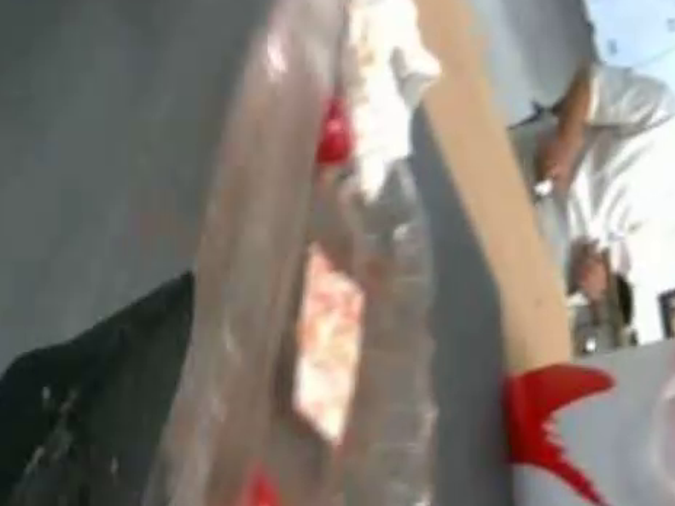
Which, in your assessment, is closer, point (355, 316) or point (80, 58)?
point (80, 58)

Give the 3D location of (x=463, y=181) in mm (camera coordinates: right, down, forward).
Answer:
(99, -42, 552)

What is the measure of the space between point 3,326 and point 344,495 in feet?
0.408

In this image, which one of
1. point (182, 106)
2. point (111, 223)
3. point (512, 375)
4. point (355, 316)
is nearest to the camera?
point (111, 223)

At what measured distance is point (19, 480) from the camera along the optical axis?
80 millimetres

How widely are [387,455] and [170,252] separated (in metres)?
0.097

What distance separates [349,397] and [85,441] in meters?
0.169

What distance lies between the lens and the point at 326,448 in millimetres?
242

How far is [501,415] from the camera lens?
497 mm

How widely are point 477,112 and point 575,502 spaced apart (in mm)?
314

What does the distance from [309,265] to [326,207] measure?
0.034 meters

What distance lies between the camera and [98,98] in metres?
0.203

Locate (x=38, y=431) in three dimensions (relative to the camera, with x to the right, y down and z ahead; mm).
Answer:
(-35, 16, 87)

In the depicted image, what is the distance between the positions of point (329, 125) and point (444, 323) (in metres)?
0.173

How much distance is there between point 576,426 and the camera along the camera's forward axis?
456 millimetres

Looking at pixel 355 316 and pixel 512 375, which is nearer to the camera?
pixel 355 316

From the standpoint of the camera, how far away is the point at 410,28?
0.366m

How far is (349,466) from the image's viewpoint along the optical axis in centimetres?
24.8

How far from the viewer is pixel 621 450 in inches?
16.52

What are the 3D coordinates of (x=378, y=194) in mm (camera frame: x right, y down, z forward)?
(21, -21, 340)

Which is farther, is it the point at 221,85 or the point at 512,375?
the point at 512,375

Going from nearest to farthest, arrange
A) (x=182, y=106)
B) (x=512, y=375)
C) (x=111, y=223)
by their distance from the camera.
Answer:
(x=111, y=223), (x=182, y=106), (x=512, y=375)

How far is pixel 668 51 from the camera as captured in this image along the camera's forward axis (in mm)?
3112
